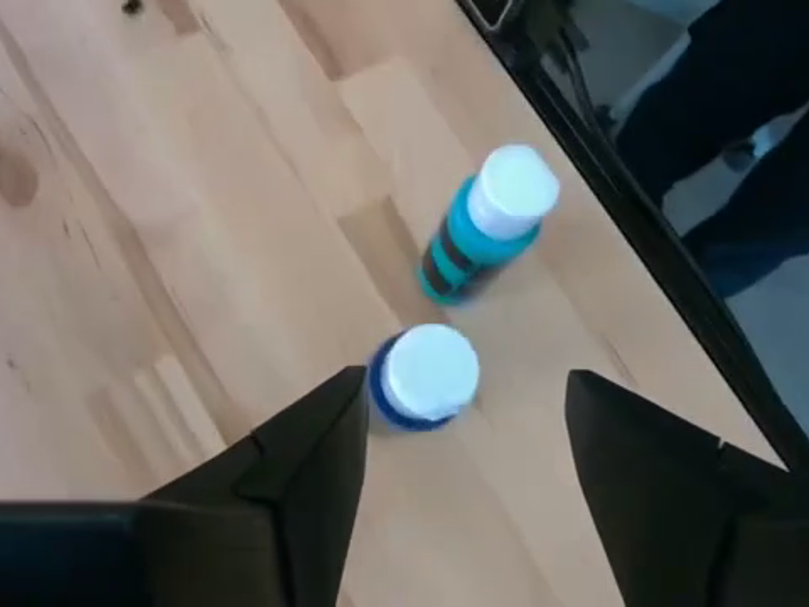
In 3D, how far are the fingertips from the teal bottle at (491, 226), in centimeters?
9.5
